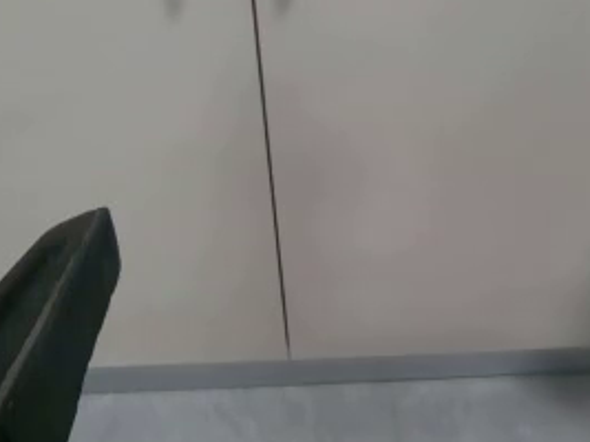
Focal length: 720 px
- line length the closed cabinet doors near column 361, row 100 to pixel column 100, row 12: 221 millimeters
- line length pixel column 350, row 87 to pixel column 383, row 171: 96 millimeters
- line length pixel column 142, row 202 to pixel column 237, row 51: 180 millimeters
